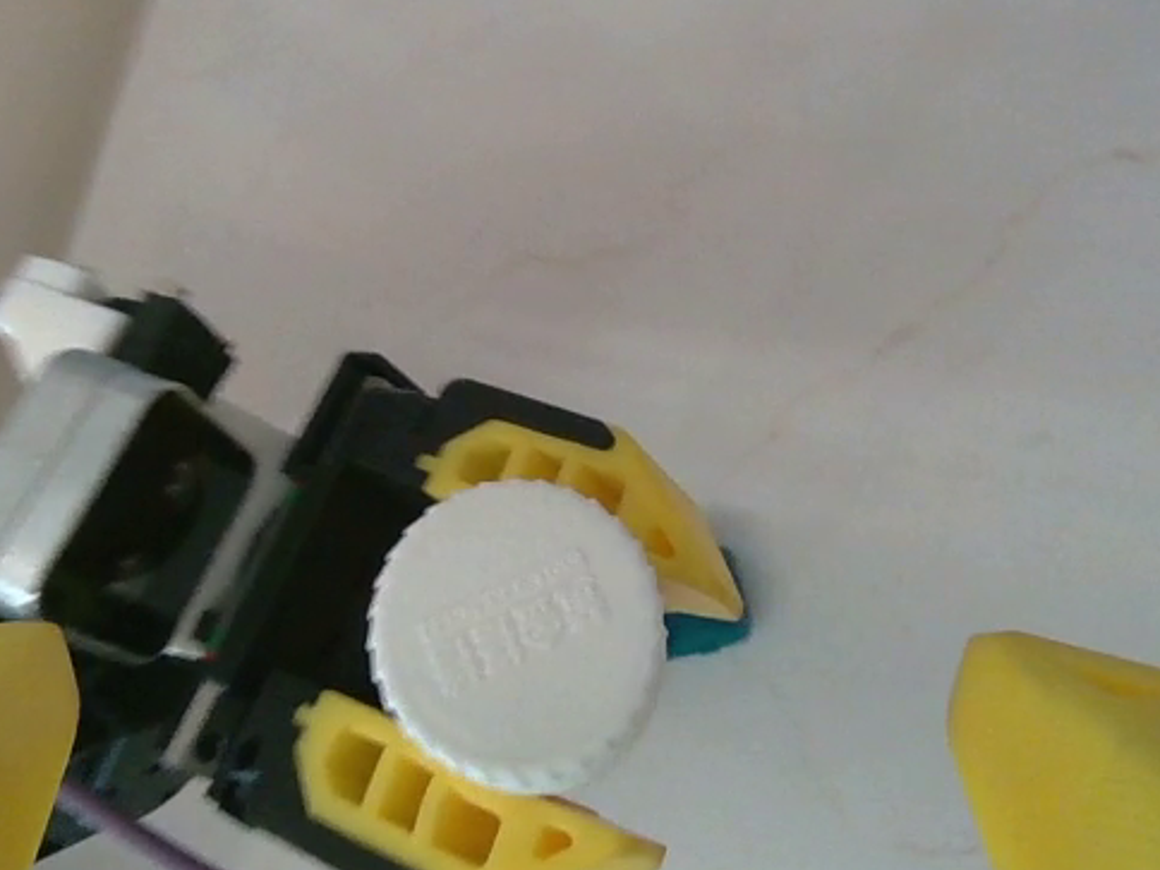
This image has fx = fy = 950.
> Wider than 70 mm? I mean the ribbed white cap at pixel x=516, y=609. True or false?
false
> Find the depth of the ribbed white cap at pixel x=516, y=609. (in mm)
127 mm
